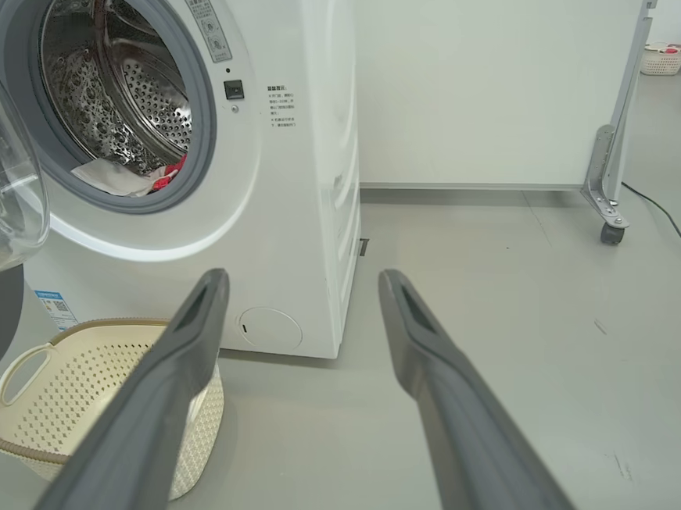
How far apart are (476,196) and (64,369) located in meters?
1.051

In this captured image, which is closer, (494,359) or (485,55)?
(494,359)

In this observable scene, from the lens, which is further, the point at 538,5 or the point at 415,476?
the point at 538,5

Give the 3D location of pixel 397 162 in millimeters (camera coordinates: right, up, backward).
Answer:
(138, 229, -994)

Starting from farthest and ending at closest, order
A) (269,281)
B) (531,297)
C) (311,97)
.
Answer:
(531,297) > (269,281) > (311,97)

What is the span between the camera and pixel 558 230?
3.015 feet

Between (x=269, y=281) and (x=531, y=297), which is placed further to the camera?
(x=531, y=297)

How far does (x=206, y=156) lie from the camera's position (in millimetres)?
444

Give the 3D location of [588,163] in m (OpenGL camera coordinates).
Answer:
(0.559, 0.206, -0.953)

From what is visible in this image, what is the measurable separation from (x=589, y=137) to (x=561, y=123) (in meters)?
0.069

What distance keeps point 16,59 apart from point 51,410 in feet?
1.454

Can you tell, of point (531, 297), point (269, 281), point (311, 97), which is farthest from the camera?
point (531, 297)

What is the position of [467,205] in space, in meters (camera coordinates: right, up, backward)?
(0.340, 0.133, -1.101)

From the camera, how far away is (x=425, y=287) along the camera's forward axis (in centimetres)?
80.9

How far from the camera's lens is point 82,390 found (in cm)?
48.7

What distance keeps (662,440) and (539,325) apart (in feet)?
0.757

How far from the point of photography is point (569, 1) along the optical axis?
2.530 feet

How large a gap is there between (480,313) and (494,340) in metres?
0.072

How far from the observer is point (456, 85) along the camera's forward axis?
0.880 m

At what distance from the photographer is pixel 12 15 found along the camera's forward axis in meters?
0.388

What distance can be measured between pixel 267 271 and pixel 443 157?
62.6cm

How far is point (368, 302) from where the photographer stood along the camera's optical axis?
79.1cm

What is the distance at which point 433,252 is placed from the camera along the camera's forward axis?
930 millimetres
